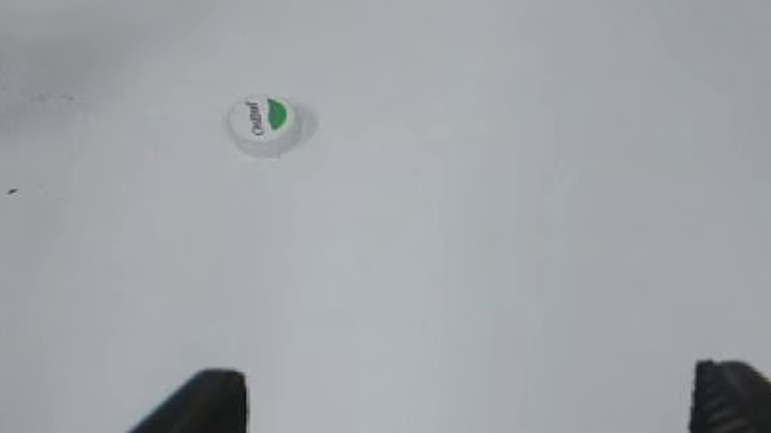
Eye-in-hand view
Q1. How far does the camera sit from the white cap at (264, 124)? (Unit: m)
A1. 0.446 meters

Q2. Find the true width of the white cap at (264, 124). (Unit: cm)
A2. 3.3 centimeters

